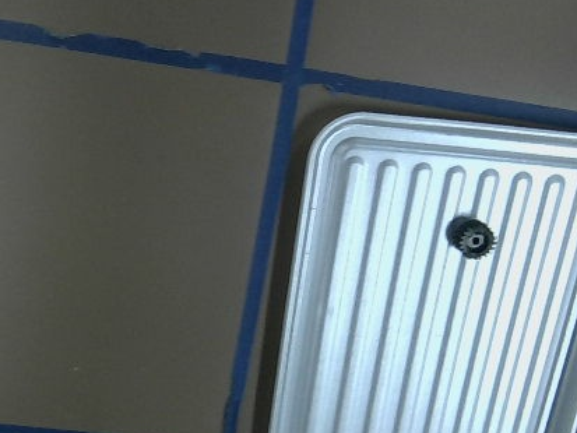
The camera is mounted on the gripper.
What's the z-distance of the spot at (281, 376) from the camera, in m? Close to 0.401 metres.
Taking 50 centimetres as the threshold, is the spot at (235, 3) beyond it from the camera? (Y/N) N
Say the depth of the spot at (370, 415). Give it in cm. Around 41.9 centimetres.
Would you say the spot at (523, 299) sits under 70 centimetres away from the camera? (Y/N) Y
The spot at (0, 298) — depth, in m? Estimated at 0.371 metres.
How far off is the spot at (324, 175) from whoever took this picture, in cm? The depth is 37.4 centimetres.
